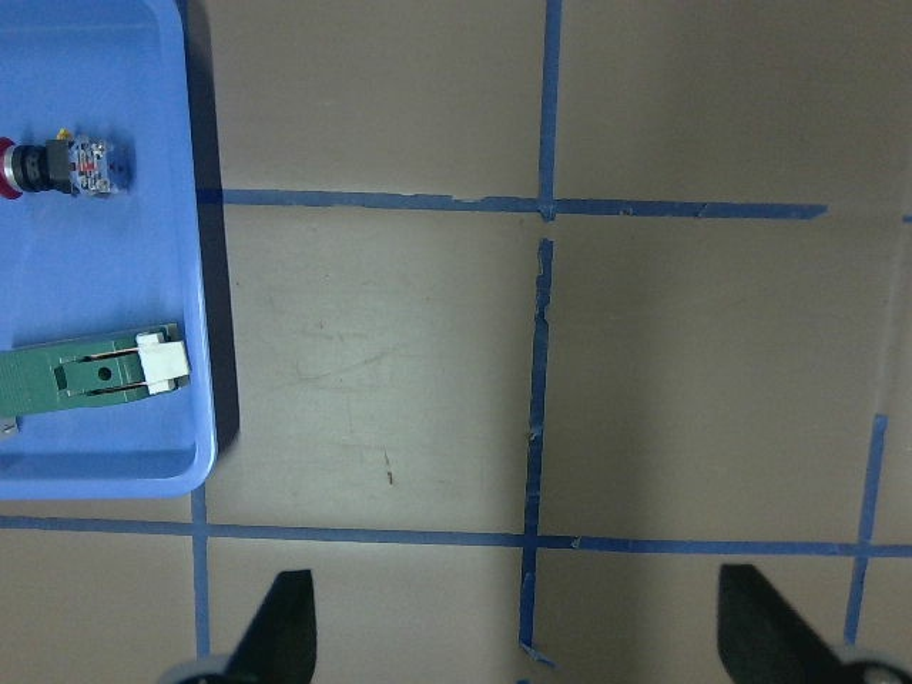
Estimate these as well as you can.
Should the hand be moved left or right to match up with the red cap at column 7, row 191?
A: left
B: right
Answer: A
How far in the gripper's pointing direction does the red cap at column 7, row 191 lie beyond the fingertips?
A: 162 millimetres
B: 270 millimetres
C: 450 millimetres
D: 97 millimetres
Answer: B
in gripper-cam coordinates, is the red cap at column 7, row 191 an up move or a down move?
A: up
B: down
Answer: A
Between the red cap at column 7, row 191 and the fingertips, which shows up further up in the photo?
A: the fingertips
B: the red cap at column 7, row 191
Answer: B
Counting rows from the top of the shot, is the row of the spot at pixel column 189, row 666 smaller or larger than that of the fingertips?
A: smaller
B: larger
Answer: B
